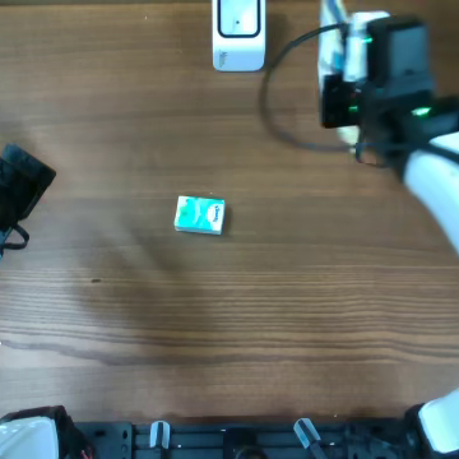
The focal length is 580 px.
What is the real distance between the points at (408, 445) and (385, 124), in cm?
39.4
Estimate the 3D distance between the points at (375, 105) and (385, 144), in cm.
8.1
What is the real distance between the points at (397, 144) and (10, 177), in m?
0.42
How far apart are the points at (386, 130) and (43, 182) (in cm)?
39.1
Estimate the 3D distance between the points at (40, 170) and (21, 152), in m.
0.03
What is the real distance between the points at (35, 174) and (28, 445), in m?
0.30
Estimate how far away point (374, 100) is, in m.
0.64
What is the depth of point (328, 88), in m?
0.70
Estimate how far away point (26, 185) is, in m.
0.67
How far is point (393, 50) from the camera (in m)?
0.57
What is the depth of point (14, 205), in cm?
65.5
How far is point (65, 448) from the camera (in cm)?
71.1
